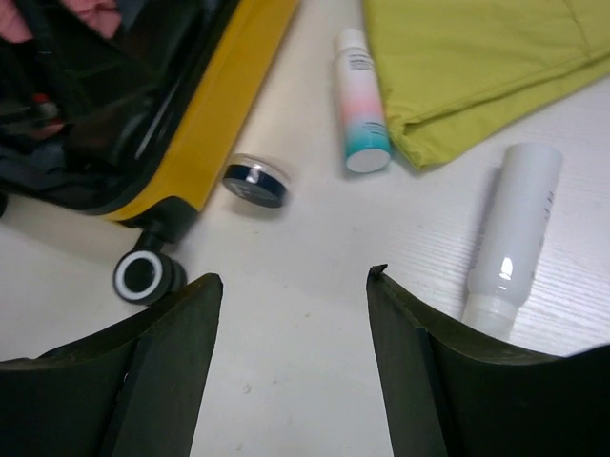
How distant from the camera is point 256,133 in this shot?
1.407 ft

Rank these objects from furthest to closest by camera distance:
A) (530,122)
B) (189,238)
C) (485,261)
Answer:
(189,238) > (530,122) > (485,261)

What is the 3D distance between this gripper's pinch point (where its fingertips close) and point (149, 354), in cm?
7.3

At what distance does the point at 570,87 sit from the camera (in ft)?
1.104

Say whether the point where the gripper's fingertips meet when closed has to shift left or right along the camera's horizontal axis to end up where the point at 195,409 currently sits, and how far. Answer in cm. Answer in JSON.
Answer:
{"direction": "left", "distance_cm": 2.9}

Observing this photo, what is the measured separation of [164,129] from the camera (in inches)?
12.19

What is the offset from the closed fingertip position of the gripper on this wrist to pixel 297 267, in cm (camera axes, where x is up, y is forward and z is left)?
(-1.5, 20.9, 0.3)

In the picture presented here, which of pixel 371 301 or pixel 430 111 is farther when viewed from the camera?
pixel 430 111

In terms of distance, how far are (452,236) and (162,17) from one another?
16.94 inches

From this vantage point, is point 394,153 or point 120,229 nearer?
point 394,153

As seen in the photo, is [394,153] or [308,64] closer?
[394,153]

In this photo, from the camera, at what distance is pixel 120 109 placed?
418mm

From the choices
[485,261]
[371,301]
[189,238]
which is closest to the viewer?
[371,301]

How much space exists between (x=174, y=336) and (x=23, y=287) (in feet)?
1.525

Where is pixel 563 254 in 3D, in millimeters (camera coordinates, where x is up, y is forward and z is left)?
(-19, 297, -205)

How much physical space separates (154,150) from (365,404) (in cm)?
26.6

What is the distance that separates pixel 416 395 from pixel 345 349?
0.801 ft

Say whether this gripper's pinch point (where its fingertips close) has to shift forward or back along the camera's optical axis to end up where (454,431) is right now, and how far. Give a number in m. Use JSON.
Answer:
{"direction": "back", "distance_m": 0.084}

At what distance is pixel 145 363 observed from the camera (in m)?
0.081

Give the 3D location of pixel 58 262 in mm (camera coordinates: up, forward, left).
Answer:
(-37, 445, 296)

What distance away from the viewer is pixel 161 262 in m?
0.347

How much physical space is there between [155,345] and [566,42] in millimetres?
417

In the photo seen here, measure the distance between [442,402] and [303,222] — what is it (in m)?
0.309

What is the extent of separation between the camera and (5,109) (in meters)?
0.239

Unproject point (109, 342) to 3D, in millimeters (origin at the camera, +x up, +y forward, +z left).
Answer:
(-24, 81, 43)

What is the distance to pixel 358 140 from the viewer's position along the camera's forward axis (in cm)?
34.1

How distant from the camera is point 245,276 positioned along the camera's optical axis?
370 millimetres
